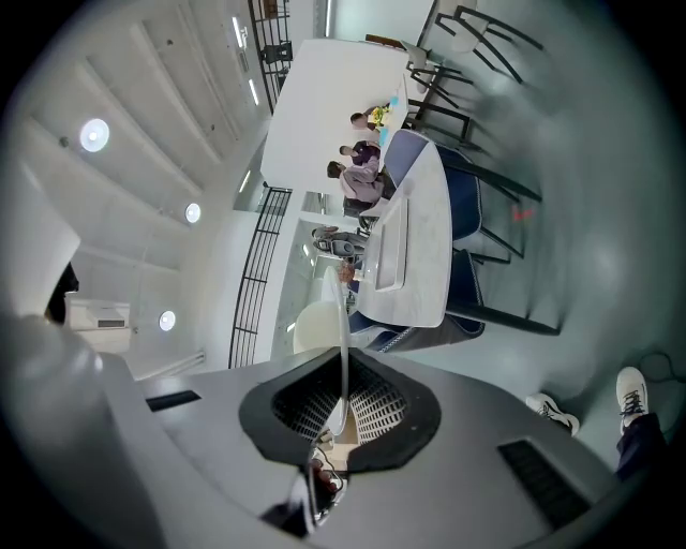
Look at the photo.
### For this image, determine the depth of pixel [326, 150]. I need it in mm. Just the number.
2946

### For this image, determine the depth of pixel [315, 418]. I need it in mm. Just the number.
72

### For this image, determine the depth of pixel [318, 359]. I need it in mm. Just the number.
86

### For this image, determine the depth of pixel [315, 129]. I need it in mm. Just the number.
2462

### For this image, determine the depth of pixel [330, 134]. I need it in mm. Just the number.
2532

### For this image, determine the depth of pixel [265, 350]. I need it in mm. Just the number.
3770

